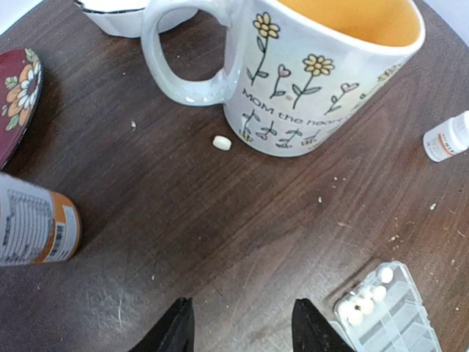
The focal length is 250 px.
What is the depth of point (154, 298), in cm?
14.9
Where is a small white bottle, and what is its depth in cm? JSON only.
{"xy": [445, 141], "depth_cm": 16.9}
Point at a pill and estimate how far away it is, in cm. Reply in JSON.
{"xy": [220, 142], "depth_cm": 16.8}
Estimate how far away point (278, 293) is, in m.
0.158
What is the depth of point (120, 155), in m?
0.168
